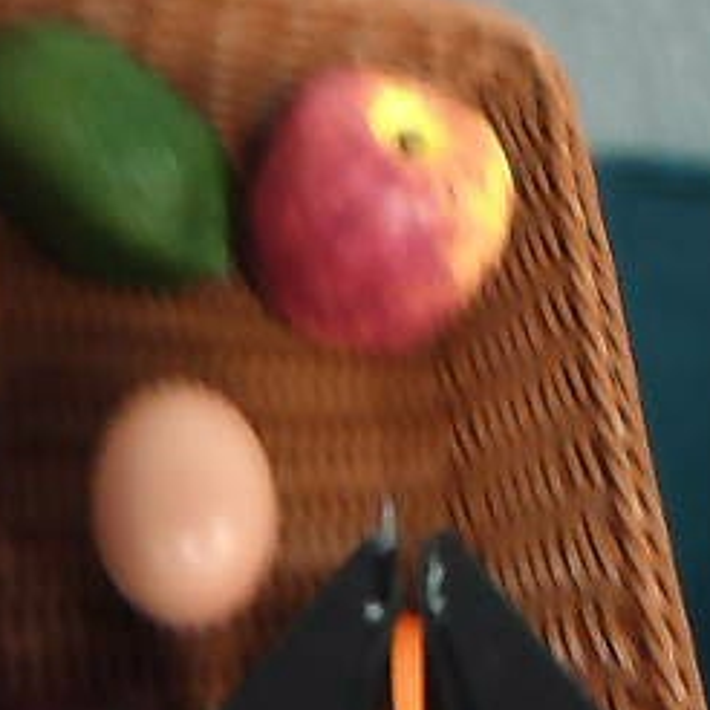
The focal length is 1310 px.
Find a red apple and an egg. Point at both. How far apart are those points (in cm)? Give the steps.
Red apple: at (379, 197), depth ≈ 32.9 cm
Egg: at (183, 492), depth ≈ 30.3 cm
Gap across the image ≈ 8.3 cm
Depth gap = 32.9 − 30.3 = 2.6 cm
Straight-line distance = √(gap across the image² + depth gap²) = √(8.3² + 2.6²) = 8.7 cm
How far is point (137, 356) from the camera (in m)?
0.359
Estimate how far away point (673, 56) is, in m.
0.515
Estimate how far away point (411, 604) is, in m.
0.163
